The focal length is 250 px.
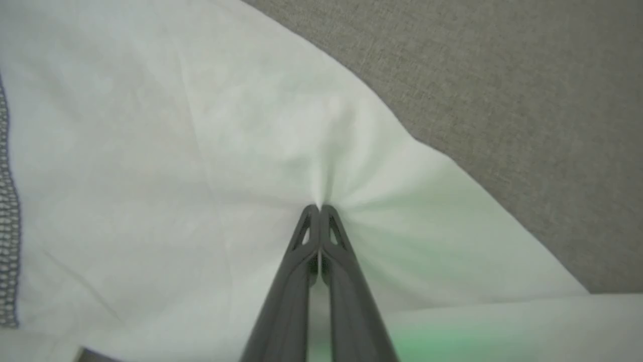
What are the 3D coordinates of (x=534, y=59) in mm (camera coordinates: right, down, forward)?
(108, -60, 120)

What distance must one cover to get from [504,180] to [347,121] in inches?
2.84

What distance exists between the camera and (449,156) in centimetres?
10.1

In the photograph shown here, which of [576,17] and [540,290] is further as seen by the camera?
[576,17]

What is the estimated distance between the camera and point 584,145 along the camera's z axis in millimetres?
117

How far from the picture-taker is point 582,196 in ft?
0.367

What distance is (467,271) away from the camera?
0.097m

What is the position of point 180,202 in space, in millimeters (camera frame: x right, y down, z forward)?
(-54, 9, 96)

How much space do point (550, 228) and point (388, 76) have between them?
0.097 metres

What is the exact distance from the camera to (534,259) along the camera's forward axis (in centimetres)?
9.9

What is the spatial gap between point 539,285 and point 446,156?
0.065m

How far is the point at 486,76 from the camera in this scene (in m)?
0.115

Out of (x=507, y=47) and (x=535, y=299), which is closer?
(x=535, y=299)

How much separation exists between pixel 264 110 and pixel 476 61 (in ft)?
0.334

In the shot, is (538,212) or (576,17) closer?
(538,212)

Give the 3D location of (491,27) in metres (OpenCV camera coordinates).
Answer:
(0.085, -0.075, 0.119)

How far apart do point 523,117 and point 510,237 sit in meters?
0.058

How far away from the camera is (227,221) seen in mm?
96

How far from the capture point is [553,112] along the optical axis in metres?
0.117

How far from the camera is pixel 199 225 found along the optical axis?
0.095 m

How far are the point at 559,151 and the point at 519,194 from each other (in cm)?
3.6
